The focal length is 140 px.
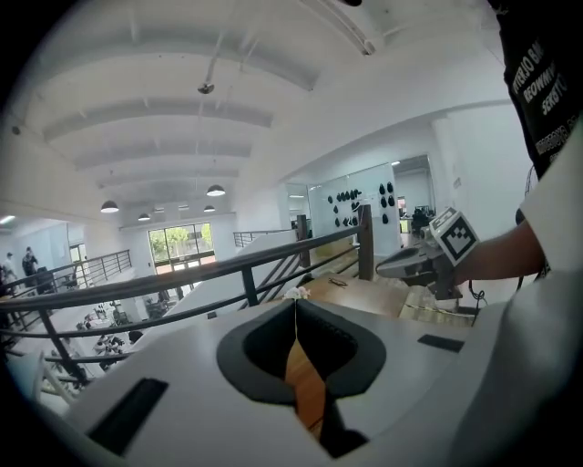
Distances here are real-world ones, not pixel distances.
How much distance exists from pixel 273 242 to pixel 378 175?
3.024 meters

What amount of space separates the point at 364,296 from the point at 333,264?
2.770 metres

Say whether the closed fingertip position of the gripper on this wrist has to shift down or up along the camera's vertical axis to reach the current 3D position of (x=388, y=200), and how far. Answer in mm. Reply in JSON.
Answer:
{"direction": "up", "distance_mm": 844}

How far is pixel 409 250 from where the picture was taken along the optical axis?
0.761 ft

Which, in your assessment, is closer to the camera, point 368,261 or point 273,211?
point 368,261

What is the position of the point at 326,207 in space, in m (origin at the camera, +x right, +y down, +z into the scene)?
(1.112, -0.831, 4.450)

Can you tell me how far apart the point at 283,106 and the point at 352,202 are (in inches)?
118.98

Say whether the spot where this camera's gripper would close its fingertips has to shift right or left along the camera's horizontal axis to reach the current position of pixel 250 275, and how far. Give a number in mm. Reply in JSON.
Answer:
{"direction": "left", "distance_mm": 255}

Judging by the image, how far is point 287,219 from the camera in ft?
12.562

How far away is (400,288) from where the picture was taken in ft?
2.060

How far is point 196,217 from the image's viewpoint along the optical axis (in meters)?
4.990

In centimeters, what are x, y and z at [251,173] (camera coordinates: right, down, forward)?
(-133.5, -190.8, 416.2)

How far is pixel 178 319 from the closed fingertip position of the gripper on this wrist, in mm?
825

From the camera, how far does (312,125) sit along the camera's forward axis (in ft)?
6.743

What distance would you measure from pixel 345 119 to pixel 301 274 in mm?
2167

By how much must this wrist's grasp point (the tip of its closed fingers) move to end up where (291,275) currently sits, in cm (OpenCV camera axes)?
(-1.6, 25.5, 85.9)

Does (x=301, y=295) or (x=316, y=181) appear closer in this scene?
(x=301, y=295)

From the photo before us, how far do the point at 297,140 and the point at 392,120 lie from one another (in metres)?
1.746

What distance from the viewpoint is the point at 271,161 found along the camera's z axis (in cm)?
320.2

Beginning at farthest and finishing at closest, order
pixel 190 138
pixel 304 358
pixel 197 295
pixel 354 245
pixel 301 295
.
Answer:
1. pixel 190 138
2. pixel 197 295
3. pixel 354 245
4. pixel 301 295
5. pixel 304 358

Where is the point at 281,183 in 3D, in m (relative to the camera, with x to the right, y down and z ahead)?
(-0.325, -1.319, 3.588)

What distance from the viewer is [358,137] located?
1558 mm

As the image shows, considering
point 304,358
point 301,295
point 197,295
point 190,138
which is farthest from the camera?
point 190,138

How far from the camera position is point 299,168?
100.41 inches

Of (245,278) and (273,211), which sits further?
(273,211)

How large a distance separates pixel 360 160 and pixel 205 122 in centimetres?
366.9

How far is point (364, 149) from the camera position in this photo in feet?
6.578
